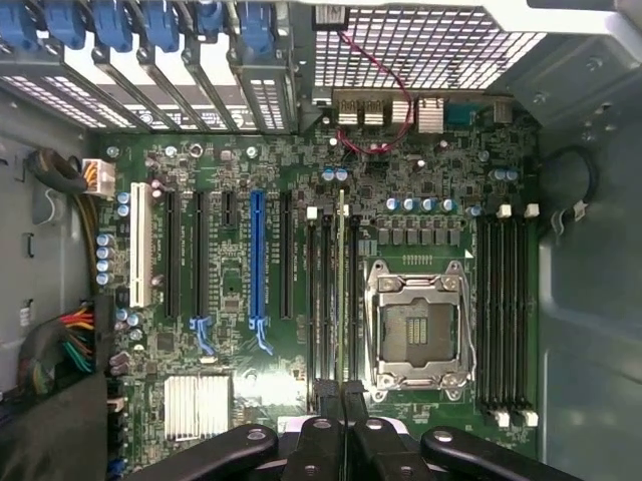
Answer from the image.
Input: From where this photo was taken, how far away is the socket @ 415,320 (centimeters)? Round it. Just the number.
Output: 29
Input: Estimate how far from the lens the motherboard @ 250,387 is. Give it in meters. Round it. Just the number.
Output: 0.29
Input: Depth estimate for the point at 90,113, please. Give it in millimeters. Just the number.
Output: 245
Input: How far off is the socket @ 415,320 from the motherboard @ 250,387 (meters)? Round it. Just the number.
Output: 0.13
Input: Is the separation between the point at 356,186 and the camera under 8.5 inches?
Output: Nope.
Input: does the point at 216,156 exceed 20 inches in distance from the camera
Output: Nope.
